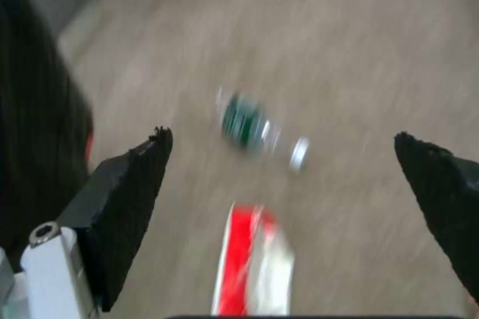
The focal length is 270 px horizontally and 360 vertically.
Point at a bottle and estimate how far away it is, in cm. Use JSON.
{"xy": [245, 123], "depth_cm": 44.9}
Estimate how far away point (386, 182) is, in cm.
42.0
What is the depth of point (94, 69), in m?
0.638
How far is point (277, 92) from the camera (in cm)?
54.3
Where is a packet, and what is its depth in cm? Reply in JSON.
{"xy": [250, 262], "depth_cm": 35.6}
